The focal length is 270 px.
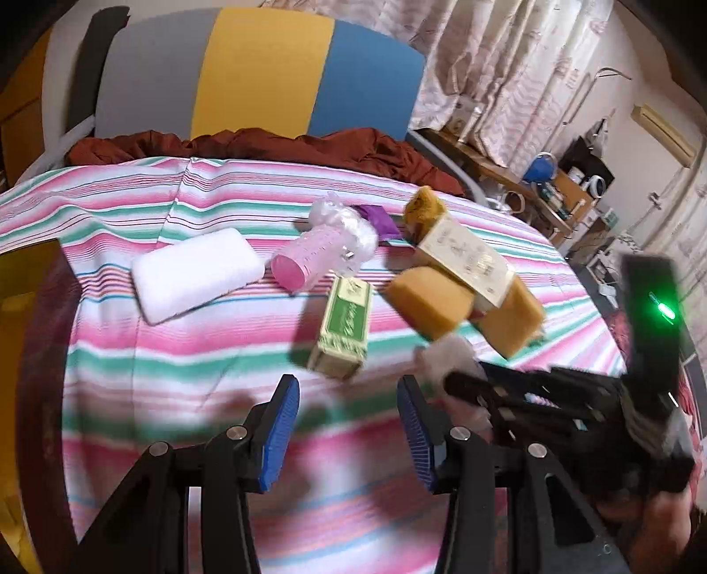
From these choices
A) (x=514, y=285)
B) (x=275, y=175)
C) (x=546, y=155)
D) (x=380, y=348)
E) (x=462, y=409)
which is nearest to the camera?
(x=462, y=409)

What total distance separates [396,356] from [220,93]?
2.788 ft

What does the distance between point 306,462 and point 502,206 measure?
4.041ft

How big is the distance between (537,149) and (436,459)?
1.89 m

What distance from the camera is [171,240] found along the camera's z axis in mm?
202

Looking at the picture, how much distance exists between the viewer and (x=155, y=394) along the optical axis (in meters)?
0.13

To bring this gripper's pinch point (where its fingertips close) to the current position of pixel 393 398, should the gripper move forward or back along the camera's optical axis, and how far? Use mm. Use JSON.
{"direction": "forward", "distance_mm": 50}

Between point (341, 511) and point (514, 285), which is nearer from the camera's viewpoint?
point (341, 511)

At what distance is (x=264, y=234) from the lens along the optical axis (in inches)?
9.51

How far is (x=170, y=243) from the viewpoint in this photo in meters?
0.20

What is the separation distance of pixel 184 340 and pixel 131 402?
0.06 metres

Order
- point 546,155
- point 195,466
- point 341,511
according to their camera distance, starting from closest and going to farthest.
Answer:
point 195,466
point 341,511
point 546,155

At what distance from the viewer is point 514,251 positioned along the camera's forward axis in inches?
17.38

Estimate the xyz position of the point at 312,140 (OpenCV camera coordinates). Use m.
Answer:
(-0.075, -0.360, 0.499)

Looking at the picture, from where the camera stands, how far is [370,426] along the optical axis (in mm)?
163

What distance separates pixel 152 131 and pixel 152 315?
0.43m

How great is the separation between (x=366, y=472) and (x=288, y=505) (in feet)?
0.17

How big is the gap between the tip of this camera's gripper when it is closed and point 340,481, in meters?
0.07

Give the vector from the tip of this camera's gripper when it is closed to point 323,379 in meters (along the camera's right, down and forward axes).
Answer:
(-0.016, 0.012, 0.043)

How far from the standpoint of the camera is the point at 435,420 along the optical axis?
0.09m

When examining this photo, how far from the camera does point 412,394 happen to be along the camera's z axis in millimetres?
100

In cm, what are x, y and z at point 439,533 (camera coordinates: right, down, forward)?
(6.1, 14.8, 12.5)

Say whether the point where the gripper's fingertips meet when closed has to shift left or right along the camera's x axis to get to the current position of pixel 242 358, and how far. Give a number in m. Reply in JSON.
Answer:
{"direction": "left", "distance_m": 0.067}

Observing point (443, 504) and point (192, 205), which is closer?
point (443, 504)

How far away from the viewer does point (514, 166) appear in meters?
1.22

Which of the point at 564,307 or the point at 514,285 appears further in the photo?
the point at 564,307

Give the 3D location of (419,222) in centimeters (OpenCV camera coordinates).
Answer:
(8.6, -10.3, 30.6)
